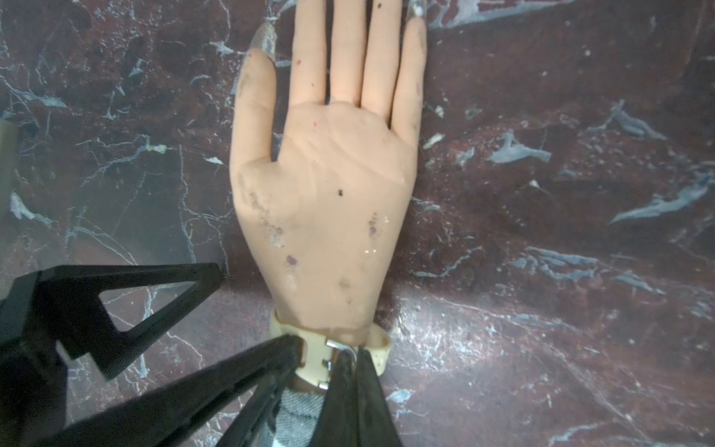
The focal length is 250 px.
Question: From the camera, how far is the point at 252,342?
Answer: 7.1 inches.

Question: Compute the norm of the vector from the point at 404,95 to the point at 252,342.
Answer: 7.0 inches.

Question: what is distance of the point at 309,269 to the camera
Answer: 4.4 inches.

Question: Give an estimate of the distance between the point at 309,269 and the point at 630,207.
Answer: 5.7 inches.

